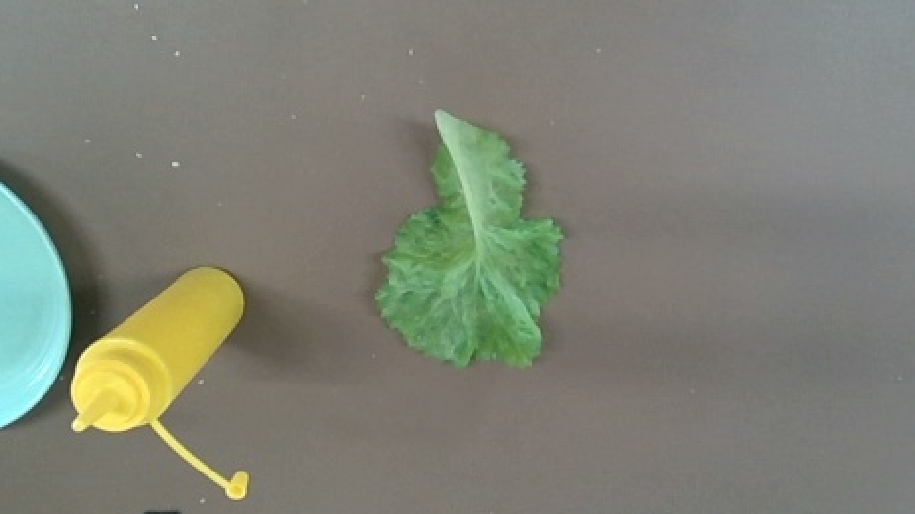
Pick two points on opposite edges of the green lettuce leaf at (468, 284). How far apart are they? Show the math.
True span: about 13.8 cm
Edges: (442, 358), (513, 161)
Apparent span = sqrt((513 - 442)^2 + (358 - 161)^2) = 209 px
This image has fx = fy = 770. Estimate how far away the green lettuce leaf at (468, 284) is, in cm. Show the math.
Distance from the camera = focal length * true span / apparent span = 770 * 13.8 / 209 = 50.8 cm
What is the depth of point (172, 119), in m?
0.47
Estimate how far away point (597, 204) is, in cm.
49.0
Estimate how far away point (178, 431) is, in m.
0.53
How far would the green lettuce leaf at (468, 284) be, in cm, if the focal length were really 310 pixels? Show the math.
Distance from the camera = focal length * true span / apparent span = 310 * 13.8 / 209 = 20.5 cm
